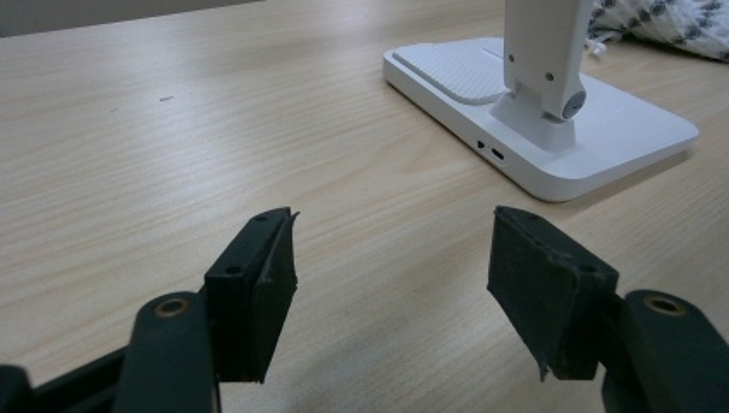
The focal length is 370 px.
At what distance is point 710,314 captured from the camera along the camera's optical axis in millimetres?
140

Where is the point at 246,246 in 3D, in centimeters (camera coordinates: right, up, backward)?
(-2.5, -0.8, -7.9)

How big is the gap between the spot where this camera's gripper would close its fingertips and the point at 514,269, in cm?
3.7

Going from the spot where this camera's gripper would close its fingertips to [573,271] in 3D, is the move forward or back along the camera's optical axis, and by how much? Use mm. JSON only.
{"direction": "back", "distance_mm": 45}

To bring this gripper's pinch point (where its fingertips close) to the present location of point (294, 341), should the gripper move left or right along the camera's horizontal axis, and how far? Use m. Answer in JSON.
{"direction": "left", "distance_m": 0.034}

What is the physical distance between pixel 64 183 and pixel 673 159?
0.333m

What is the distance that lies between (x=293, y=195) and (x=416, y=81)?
120mm

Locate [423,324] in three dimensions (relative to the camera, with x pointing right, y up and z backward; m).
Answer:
(0.022, -0.043, -0.136)

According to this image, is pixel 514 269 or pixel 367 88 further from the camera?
pixel 367 88

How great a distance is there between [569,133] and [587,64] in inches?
6.66

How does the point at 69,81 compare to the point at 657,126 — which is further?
the point at 69,81

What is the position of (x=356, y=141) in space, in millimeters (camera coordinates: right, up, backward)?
(-5, 38, -221)

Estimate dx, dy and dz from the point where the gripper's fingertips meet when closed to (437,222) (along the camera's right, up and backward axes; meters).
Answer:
(0.024, 0.000, -0.060)

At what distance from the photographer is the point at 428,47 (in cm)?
27.5

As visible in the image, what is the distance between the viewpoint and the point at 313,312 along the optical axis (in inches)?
5.46

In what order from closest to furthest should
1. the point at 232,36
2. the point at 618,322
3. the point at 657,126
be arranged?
the point at 618,322 → the point at 657,126 → the point at 232,36

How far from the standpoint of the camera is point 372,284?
0.485 feet

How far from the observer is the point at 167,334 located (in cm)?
6.0

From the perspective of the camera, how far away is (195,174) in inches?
7.75

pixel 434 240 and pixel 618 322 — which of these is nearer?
pixel 618 322

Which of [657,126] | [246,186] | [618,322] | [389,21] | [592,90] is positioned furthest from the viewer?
[389,21]

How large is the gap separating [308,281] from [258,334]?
0.254ft

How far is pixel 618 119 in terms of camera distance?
0.702 ft

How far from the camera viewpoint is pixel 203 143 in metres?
0.218

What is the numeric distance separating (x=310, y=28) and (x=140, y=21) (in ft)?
0.569

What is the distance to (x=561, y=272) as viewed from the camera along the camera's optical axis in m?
0.071

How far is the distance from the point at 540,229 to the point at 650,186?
155 mm
